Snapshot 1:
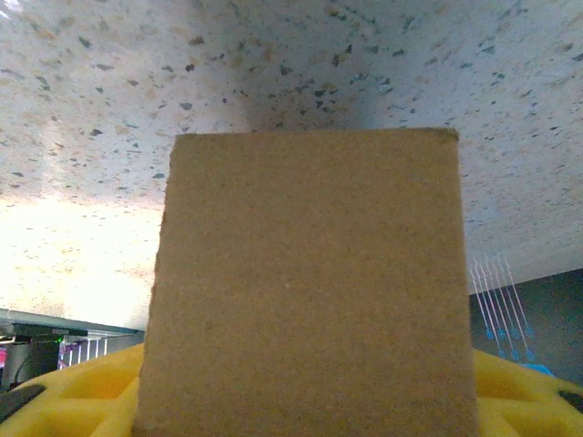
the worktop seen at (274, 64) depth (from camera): 76 mm
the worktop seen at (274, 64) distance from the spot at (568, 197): 187 mm
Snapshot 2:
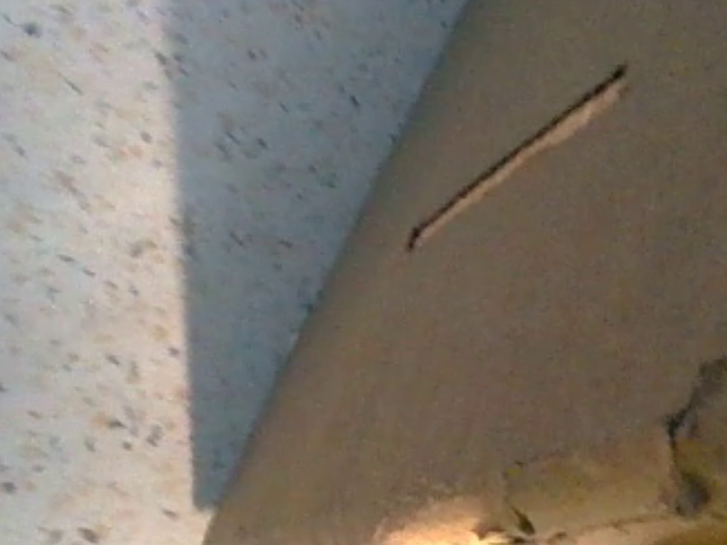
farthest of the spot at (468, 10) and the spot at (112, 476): the spot at (468, 10)
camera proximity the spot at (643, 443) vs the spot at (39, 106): the spot at (643, 443)
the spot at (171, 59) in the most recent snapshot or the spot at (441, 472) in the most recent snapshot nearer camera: the spot at (441, 472) in the most recent snapshot
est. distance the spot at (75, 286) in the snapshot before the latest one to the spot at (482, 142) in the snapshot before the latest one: 278 mm
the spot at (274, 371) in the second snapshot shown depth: 192 mm
